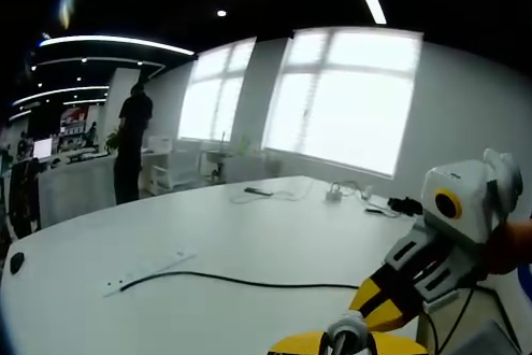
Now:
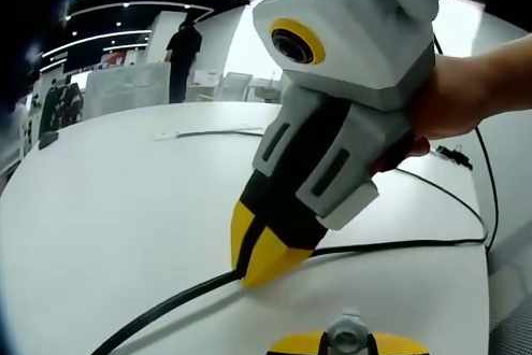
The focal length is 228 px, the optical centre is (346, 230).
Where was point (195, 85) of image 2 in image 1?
[149, 153]
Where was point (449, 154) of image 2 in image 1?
[401, 206]
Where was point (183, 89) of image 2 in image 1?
[138, 163]
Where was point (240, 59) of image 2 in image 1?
[190, 124]
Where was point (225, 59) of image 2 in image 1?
[177, 122]
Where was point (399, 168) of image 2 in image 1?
[332, 277]
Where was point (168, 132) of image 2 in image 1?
[113, 282]
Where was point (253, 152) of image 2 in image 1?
[185, 309]
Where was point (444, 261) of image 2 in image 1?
out of view
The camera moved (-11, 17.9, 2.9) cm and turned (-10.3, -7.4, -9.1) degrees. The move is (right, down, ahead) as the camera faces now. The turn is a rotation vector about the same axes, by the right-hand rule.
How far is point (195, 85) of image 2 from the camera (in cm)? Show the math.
Match in image 1: (149, 153)
Lens distortion: too large to triangulate
Depth ≈ 234.8 cm
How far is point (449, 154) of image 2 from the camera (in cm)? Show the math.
Match in image 1: (401, 206)
Lens distortion: too large to triangulate
Depth ≈ 148.6 cm
